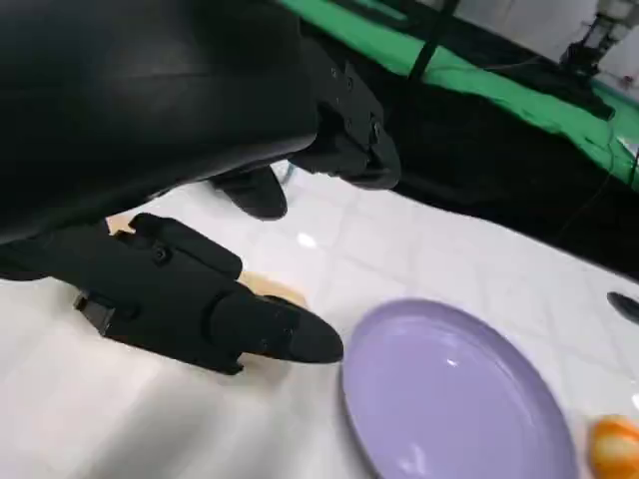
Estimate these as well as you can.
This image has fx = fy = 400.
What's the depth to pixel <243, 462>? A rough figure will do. 23 centimeters.
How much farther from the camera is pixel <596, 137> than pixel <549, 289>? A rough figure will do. 32 centimeters.
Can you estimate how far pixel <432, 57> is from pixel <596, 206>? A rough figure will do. 44 centimeters.
